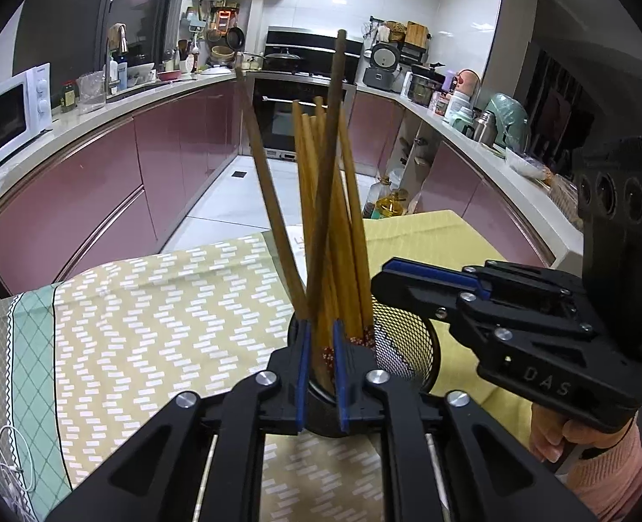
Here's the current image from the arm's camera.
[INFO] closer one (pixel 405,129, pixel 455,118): Pixel 455,118.
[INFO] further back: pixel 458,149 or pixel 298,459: Pixel 458,149.
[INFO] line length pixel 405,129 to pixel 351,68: 88.5 centimeters.
